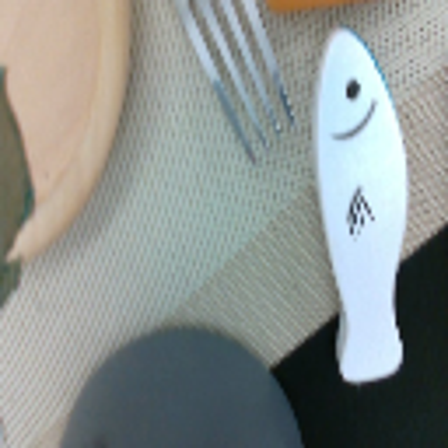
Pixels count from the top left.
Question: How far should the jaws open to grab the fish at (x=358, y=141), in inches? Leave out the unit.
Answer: 1.3

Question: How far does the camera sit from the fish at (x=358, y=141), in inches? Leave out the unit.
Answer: 6.1

